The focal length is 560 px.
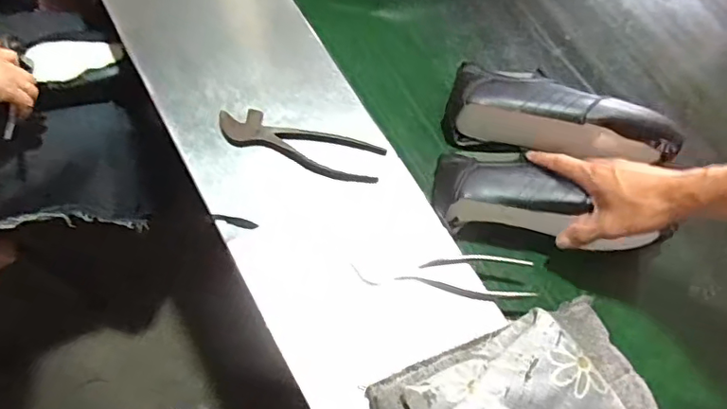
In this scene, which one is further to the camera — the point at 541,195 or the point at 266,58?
the point at 266,58

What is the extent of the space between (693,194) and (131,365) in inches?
47.77

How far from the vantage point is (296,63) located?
0.712 meters

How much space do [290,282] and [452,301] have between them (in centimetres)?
17.2

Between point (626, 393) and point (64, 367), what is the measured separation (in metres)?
1.173

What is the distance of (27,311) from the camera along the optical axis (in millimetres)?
1201

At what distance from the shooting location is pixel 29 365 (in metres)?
1.219

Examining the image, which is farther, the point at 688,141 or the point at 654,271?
the point at 688,141

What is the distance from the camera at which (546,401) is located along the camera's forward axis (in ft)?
1.643

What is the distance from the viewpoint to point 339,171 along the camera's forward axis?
25.14 inches

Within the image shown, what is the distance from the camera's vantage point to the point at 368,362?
562mm

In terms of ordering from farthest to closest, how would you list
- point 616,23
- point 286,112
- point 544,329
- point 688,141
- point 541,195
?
point 616,23
point 688,141
point 286,112
point 541,195
point 544,329

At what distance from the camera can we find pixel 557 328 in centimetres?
52.7

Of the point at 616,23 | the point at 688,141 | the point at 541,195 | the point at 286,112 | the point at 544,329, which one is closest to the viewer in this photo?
the point at 544,329

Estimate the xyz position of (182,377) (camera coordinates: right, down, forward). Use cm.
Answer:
(-42.1, 40.2, 129.3)

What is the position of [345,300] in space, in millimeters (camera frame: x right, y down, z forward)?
(-19, 100, 577)

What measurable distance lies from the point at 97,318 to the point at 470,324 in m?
1.006

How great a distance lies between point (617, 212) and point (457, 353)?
21.0 cm

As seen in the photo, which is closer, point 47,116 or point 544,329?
point 544,329

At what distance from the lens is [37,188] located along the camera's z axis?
824 mm

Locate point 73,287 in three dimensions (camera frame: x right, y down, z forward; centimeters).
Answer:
(-64.5, 18.4, 123.5)

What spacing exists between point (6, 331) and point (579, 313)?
116.4cm

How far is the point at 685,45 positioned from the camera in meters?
0.811
